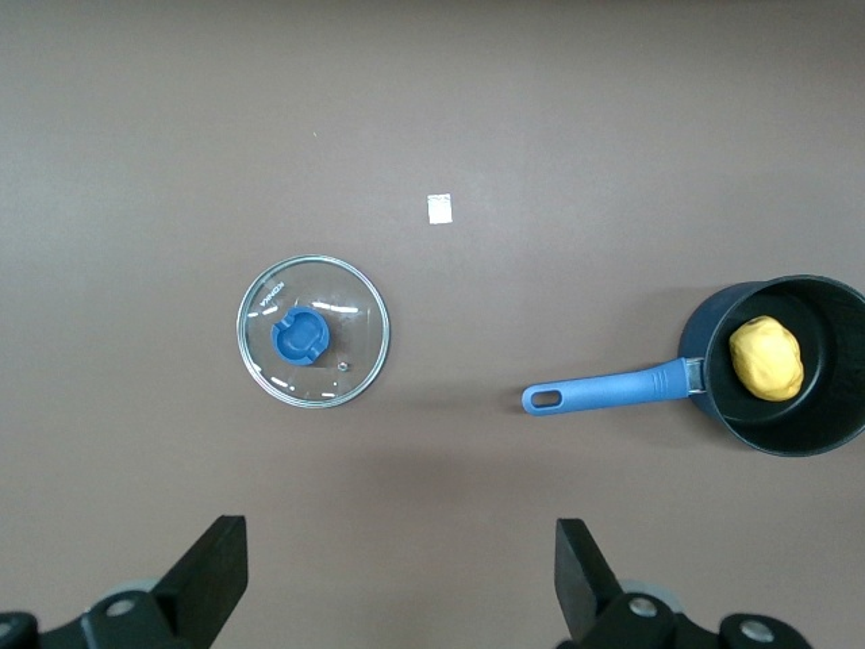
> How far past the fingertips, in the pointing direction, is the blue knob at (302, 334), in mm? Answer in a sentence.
Along the tool axis, the blue knob at (302, 334) sits beyond the tool tip by 371 millimeters.
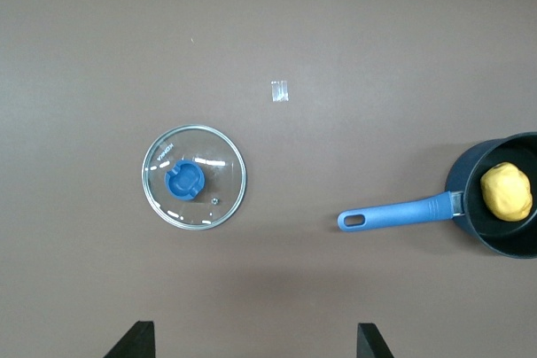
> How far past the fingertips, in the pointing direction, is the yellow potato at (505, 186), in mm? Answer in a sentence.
Along the tool axis, the yellow potato at (505, 186) sits beyond the tool tip by 309 millimeters.
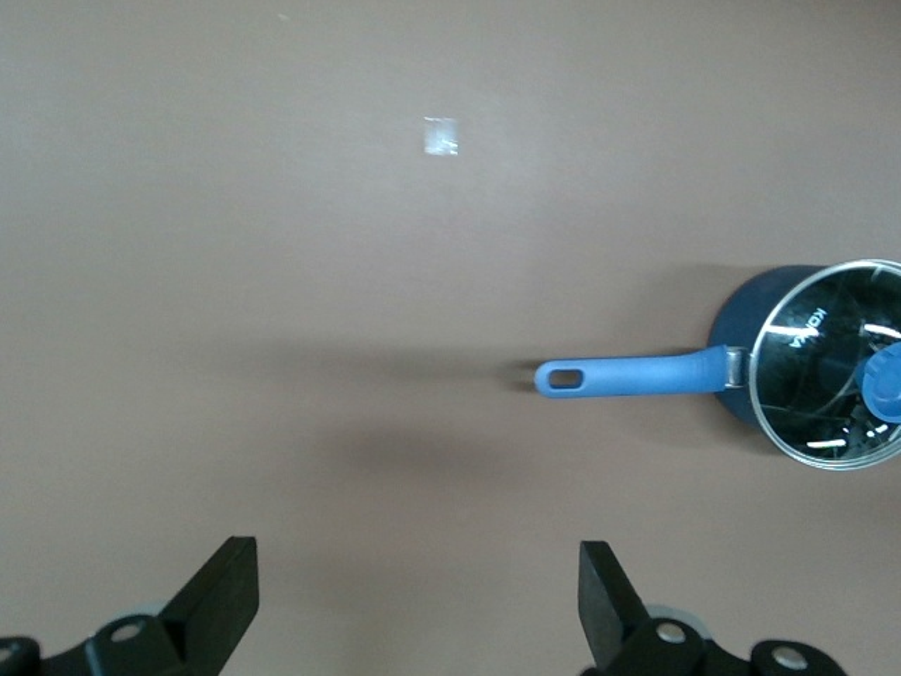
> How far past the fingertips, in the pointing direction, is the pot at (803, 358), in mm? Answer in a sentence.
Along the tool axis, the pot at (803, 358) sits beyond the tool tip by 273 millimeters.
